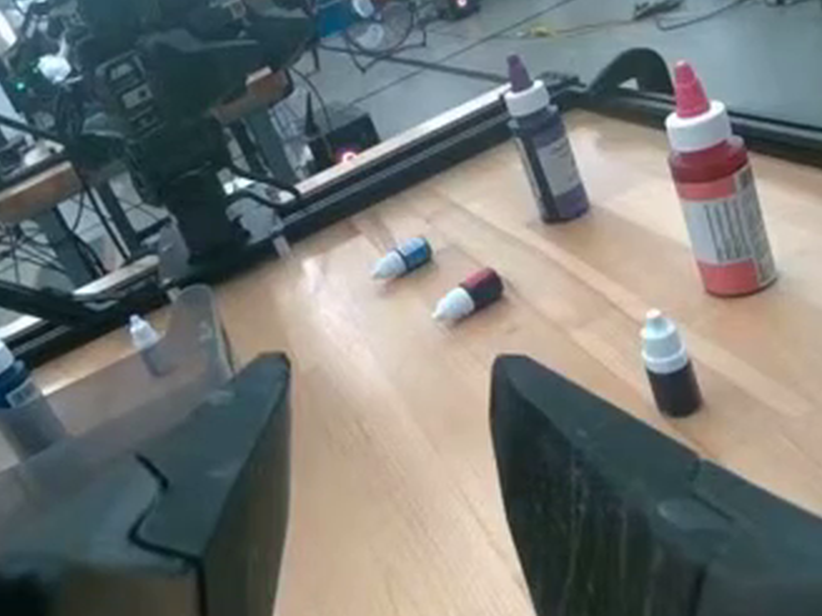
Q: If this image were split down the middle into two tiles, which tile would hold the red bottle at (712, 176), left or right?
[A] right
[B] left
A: [A]
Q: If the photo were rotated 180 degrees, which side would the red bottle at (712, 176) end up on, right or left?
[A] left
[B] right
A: [A]
